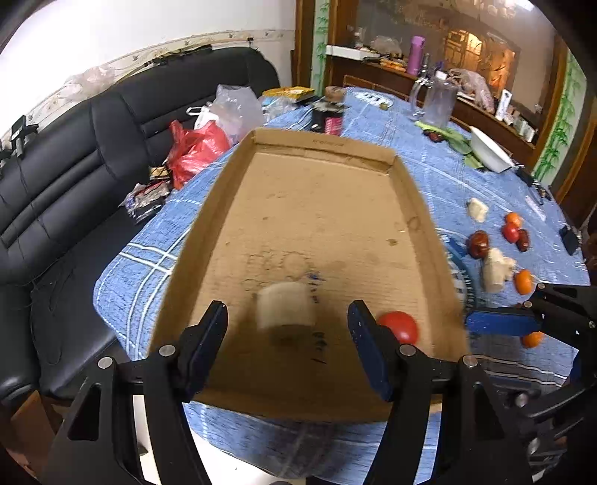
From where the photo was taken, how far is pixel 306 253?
19.7 cm

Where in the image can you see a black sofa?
(74,178)

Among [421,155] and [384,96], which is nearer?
[421,155]

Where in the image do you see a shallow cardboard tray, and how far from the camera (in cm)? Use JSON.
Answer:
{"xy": [328, 201], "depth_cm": 24.5}

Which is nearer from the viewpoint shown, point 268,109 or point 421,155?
point 421,155

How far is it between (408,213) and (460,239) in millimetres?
86

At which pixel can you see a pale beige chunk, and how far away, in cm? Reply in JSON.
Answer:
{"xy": [285, 304], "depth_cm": 13.2}

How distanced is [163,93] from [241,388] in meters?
1.09

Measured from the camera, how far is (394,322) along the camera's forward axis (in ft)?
0.46

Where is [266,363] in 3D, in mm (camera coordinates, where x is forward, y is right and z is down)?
(138, -14, 79)

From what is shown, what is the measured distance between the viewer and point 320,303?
16.8cm

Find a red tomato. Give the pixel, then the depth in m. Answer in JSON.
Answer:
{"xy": [399, 327], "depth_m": 0.136}

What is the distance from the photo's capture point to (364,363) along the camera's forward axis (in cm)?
8.5

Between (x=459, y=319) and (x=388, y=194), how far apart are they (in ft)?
0.60

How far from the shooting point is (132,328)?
0.479 feet

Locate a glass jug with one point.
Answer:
(434, 100)

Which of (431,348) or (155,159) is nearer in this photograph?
(431,348)

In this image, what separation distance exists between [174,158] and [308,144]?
553 mm

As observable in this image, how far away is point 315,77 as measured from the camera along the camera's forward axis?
1.28 m

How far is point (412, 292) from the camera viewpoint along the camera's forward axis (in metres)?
0.18

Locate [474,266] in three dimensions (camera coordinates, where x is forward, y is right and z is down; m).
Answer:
(0.206, 0.221, 0.026)

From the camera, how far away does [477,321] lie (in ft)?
0.34
